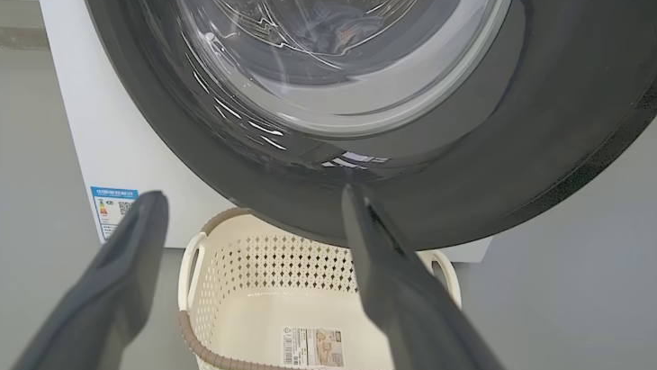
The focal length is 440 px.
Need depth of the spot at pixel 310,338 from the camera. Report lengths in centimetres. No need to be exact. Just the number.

57

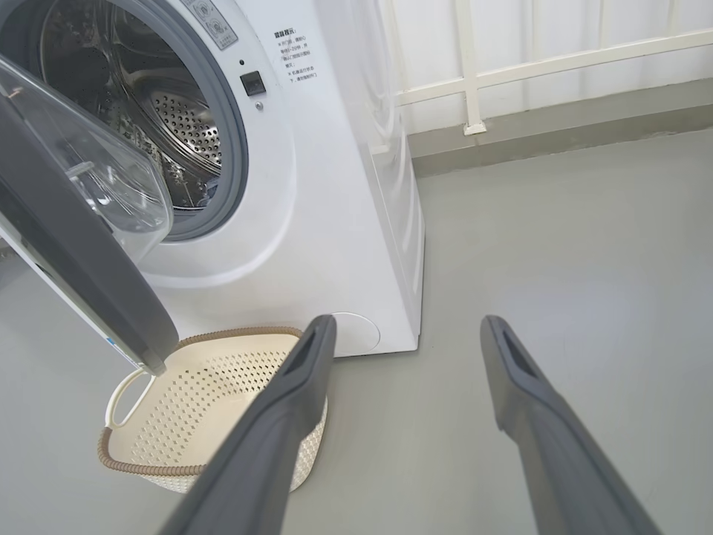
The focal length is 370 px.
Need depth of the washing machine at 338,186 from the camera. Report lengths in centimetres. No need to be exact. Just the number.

43

